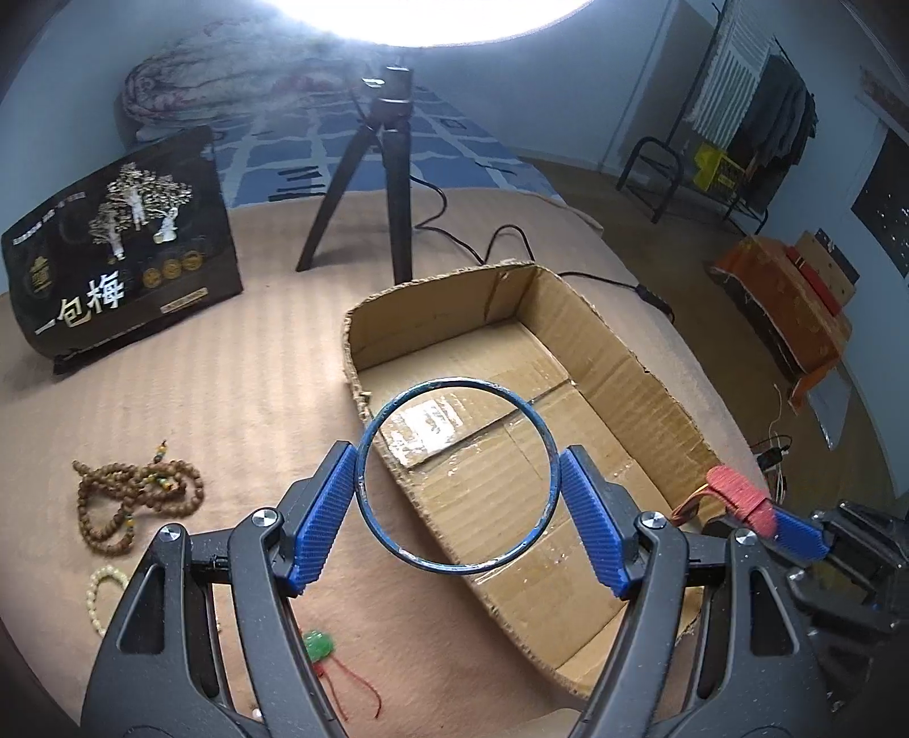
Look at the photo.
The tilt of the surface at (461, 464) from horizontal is 4 degrees.
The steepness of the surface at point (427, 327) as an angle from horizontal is 82 degrees.
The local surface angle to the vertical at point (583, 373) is 11 degrees.
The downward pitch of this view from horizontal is 52 degrees.
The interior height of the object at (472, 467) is 6 centimeters.
